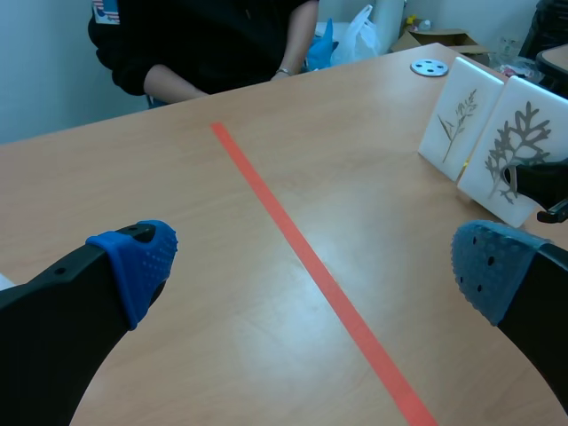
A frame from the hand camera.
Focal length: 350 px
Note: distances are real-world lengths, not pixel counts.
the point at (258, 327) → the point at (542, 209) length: 0.383 meters
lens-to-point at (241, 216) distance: 0.436 meters
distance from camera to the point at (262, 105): 0.612 meters
